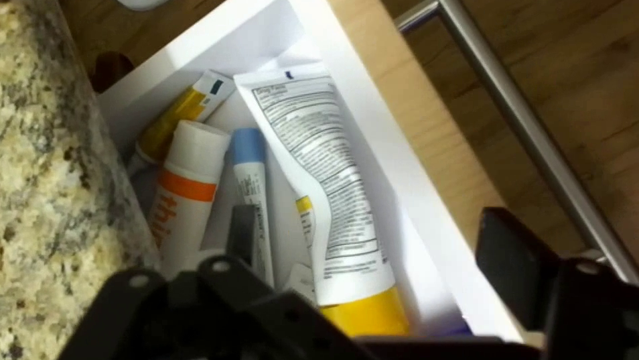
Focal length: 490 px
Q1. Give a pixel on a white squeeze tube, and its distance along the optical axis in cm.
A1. [335, 187], 25.8 centimetres

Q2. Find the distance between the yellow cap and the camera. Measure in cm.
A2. 23.8

